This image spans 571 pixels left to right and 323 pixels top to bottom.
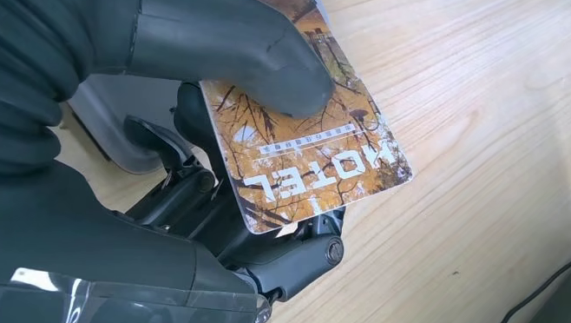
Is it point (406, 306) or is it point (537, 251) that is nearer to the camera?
point (406, 306)

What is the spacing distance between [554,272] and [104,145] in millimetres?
452

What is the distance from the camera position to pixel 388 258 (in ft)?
0.883

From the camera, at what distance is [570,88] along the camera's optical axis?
1.246ft

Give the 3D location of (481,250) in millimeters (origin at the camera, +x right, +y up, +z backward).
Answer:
(176, -80, -321)

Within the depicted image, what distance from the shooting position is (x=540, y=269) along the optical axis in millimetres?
370

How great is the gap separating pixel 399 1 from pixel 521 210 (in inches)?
9.34

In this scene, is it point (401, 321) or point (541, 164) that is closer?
point (401, 321)

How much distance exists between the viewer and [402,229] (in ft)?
0.899

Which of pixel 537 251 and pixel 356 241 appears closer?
pixel 356 241

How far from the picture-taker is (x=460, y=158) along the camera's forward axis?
301 millimetres

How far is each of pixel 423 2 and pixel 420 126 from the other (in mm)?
92

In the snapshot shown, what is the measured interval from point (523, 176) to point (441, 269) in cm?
13.7

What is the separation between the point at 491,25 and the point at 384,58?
0.129 m

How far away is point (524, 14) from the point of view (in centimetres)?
33.3

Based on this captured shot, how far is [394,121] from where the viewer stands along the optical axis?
0.264 m

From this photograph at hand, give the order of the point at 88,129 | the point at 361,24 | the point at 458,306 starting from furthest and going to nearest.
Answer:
the point at 458,306 → the point at 361,24 → the point at 88,129

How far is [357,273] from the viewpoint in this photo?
25.6 centimetres

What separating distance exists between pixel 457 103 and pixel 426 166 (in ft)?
0.201

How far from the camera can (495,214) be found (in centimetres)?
32.8

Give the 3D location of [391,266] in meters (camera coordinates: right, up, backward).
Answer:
(0.079, -0.078, -0.271)

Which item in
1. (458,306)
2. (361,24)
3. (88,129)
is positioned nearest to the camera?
(88,129)

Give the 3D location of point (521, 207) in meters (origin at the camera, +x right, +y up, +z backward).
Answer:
(0.231, -0.045, -0.347)
